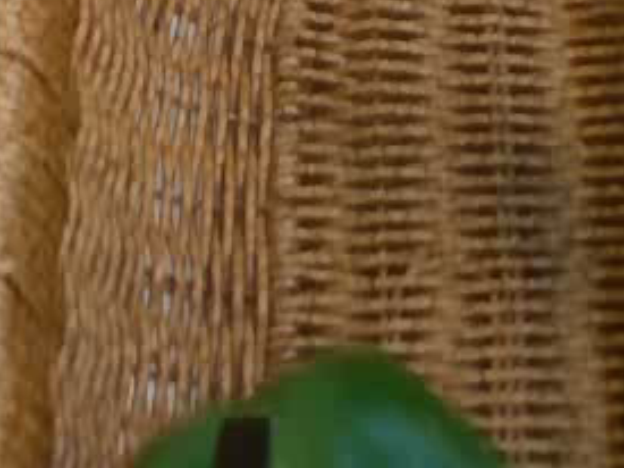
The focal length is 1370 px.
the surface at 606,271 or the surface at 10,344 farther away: surface at 606,271
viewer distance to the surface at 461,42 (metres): 0.328
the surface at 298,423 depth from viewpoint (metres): 0.249
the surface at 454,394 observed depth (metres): 0.295
